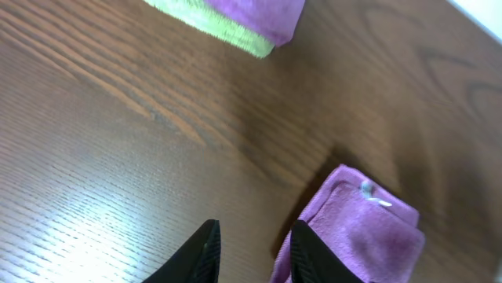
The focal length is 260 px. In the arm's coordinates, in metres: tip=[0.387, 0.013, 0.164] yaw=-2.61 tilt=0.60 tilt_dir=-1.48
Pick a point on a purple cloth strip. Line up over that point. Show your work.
Purple cloth strip: at (369, 231)
Spot straight below the gripper: (203, 188)
Gap right in the image ≈ 0.181 m
Gap up in the image ≈ -0.050 m
Image right, in the arm's axes = (cos(yaw), sin(yaw)) = (cos(-2.61), sin(-2.61)) = (-0.862, -0.507)
Image up, in the arm's axes = (-sin(yaw), cos(yaw)) = (0.507, -0.862)
Move = gap right × image right + gap up × image up = 0.181 × (-0.862, -0.507) + (-0.050) × (0.507, -0.862) = (-0.181, -0.049) m
Target = tip + move = (0.387, 0.013) + (-0.181, -0.049) = (0.206, -0.036) m
Distance to move = √((-0.181)² + (-0.049)²) = 0.188 m
Lined up before moving (within 0.02 m)? 0.188 ≥ 0.02, so no
